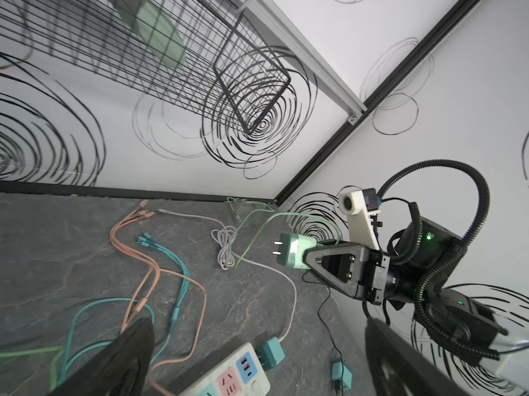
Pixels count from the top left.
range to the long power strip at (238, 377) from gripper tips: 0.347 metres
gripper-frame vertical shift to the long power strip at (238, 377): 0.315 metres down
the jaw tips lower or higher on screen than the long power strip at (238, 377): higher
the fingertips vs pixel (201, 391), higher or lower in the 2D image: higher
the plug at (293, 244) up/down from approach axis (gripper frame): 0.084 metres down
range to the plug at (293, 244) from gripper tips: 0.193 metres
